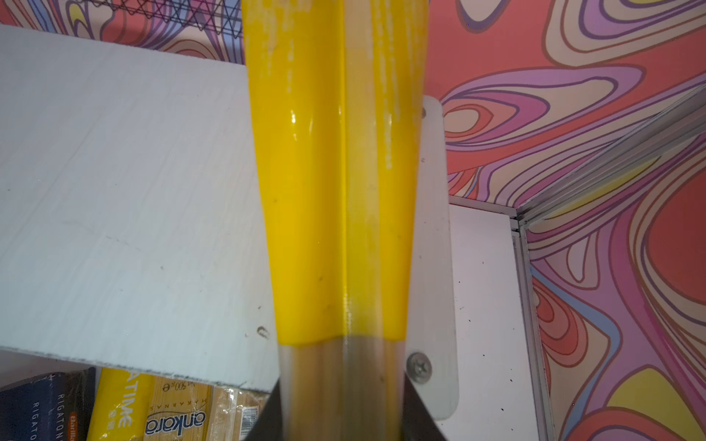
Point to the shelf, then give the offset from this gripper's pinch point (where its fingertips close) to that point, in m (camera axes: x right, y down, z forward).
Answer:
(114, 191), offset (-0.133, -0.066, 0.053)

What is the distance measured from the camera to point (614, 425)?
361 millimetres

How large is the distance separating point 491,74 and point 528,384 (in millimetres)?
489

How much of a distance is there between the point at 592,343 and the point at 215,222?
1.948 feet

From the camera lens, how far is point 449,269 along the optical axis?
0.14m

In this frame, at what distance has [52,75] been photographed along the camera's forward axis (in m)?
0.18

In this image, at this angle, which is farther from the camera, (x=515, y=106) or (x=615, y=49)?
(x=515, y=106)

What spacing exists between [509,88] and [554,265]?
0.36m

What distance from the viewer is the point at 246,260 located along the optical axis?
13.7 cm

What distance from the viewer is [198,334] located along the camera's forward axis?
0.397 ft

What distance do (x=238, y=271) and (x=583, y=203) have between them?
626 mm

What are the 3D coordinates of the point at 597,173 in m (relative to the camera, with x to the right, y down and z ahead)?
(0.453, -0.076, 0.432)

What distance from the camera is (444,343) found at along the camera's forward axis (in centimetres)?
12.7

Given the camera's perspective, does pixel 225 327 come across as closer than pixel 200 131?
Yes

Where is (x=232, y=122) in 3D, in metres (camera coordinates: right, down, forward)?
(-0.075, -0.064, 0.174)

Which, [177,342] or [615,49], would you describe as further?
[615,49]

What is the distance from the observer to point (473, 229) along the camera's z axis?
0.55 meters

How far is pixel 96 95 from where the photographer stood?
0.18 meters

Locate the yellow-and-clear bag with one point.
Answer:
[328, 210]
